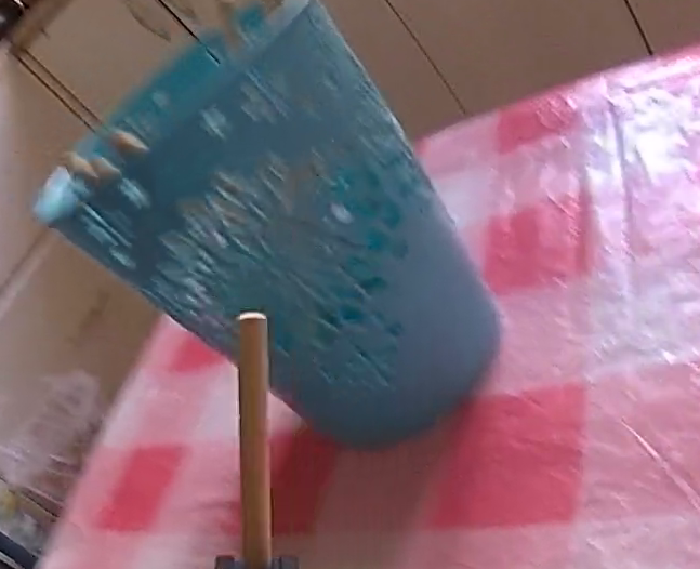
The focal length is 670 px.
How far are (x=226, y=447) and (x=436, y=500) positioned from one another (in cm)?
13.8

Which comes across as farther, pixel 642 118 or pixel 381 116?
pixel 642 118

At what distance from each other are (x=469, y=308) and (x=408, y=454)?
6.3 centimetres

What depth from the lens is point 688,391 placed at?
0.665 ft

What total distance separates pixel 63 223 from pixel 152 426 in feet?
0.72

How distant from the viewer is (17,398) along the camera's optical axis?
3.642 ft

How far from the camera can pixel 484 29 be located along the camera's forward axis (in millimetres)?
1090

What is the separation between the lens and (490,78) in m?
1.16

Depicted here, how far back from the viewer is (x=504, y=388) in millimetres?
255

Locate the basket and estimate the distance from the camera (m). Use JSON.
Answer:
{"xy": [313, 255], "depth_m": 0.211}

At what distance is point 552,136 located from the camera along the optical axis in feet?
1.18

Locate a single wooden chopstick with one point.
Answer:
(255, 450)

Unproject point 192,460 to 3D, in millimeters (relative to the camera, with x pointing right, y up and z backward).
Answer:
(-85, -94, -342)

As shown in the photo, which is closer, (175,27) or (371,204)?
(371,204)

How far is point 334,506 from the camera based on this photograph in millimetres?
260

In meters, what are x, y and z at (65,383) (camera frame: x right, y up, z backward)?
(-0.494, -0.162, -1.075)

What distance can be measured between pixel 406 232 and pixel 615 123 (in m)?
0.18

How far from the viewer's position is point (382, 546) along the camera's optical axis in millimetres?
231
